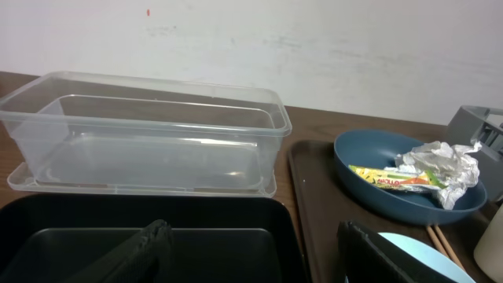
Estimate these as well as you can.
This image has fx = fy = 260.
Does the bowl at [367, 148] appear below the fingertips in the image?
No

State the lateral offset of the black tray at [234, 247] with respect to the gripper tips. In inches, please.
Left by 0.8 inches

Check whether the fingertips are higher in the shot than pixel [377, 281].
Yes

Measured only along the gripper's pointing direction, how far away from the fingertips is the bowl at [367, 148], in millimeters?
330 millimeters

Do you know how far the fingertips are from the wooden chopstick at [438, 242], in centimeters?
32.4 centimeters

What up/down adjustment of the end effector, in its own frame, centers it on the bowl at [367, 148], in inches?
Down by 5.3 inches

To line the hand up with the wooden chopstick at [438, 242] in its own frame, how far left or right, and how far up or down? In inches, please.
Right by 8.9 inches, down by 6.8 inches

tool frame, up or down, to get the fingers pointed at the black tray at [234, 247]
Down

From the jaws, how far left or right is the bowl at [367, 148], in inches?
Right by 7.9 inches

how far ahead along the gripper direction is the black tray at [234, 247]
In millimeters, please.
123 millimeters

